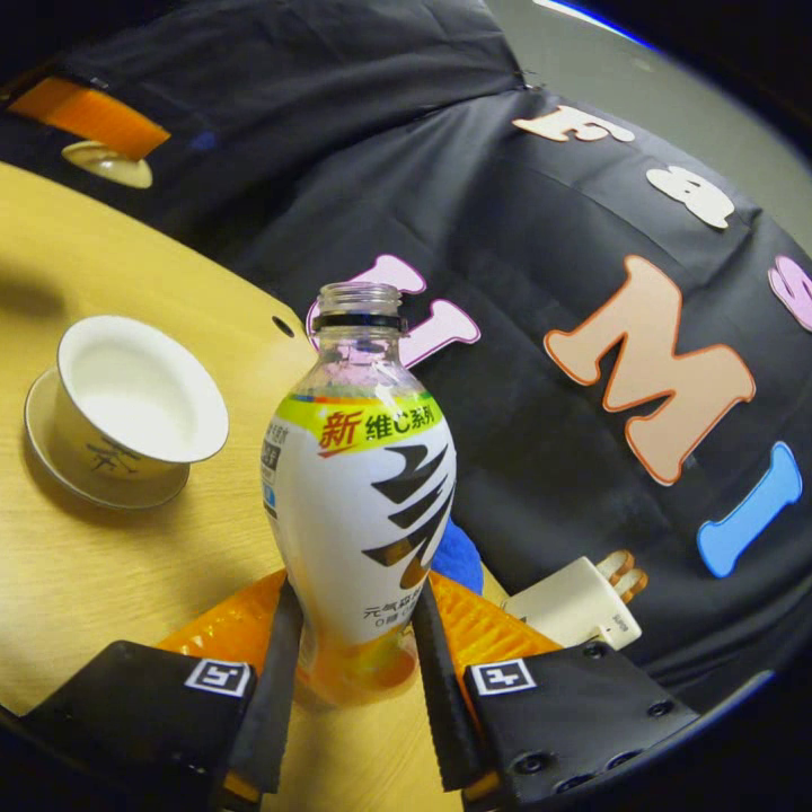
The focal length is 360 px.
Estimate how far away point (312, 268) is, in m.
0.794
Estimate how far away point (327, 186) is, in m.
0.748
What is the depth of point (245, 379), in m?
0.390
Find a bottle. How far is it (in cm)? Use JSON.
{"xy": [358, 455], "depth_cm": 8.7}
